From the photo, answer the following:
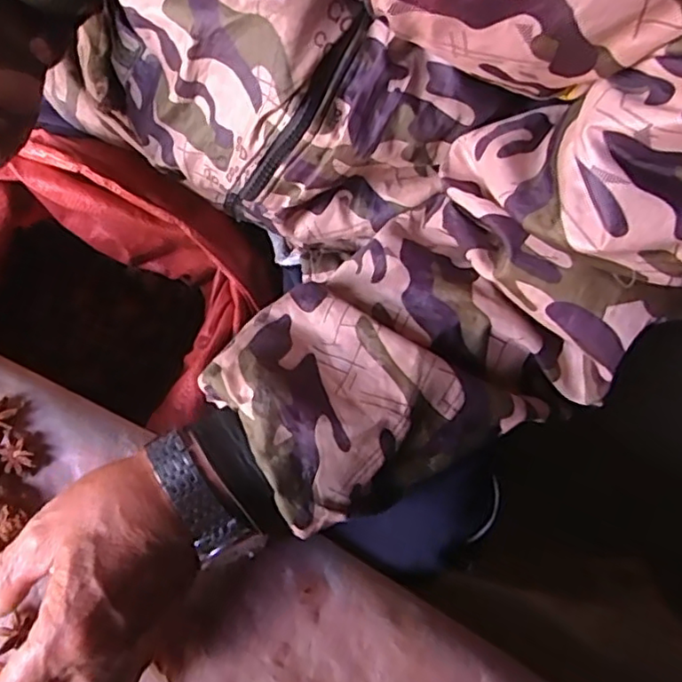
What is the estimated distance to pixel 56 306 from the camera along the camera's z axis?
2.016ft

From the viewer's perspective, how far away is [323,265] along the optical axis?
399 millimetres

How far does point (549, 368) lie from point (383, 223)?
129mm

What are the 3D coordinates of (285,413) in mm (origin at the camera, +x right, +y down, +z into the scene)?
(-26, 32, 274)

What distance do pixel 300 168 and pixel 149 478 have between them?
182 millimetres

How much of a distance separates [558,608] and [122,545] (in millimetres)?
447

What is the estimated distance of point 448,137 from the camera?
1.116 ft

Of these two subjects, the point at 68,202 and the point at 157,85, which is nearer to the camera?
the point at 157,85

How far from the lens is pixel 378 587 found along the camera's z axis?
0.35 meters

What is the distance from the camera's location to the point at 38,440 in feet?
1.15

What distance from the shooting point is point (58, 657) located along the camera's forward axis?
0.836ft

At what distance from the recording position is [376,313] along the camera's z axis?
32.8 cm

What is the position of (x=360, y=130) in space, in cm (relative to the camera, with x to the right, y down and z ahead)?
(0.9, -11.1, 31.7)

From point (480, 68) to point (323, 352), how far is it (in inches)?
5.81

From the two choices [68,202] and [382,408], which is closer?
[382,408]

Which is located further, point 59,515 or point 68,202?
point 68,202

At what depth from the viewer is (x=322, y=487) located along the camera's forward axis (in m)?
0.29

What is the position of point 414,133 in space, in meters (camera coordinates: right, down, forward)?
(0.038, -0.111, 0.325)

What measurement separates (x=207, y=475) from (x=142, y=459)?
0.106ft

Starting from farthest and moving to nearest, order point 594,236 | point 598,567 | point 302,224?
point 598,567
point 302,224
point 594,236

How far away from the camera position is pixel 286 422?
0.897ft

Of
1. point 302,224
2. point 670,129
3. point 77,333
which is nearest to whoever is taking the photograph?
point 670,129

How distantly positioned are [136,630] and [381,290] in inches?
8.14
